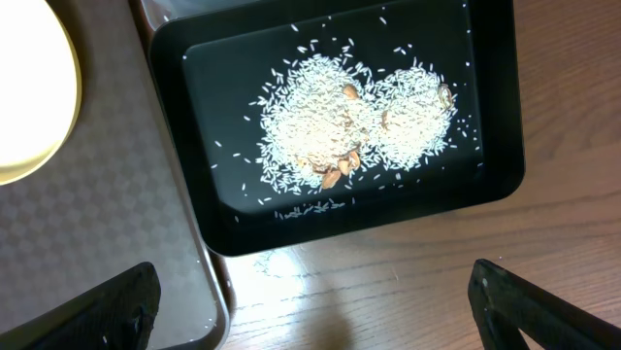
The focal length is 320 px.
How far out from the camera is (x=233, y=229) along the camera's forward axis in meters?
0.292

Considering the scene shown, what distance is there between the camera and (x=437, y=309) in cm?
32.6

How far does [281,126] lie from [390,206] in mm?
123

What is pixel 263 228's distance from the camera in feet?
0.961

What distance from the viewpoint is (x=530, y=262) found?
320 mm

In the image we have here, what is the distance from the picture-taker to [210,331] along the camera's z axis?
1.039ft

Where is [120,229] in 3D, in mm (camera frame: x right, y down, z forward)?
(-175, 53, 292)

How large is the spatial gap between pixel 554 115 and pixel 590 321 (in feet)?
0.988

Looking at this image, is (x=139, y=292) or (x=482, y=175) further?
(x=482, y=175)

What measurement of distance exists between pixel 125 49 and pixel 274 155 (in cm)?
15.2

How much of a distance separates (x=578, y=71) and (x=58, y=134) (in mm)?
467

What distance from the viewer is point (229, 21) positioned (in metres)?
0.247

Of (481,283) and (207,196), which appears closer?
(481,283)

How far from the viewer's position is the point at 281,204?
29.4cm

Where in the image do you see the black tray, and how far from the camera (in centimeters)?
(223, 146), 28.1 centimeters

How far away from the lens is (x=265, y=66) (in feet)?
0.884

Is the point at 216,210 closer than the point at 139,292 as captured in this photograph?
No

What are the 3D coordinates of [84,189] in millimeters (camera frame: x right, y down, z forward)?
(-202, 14, 284)
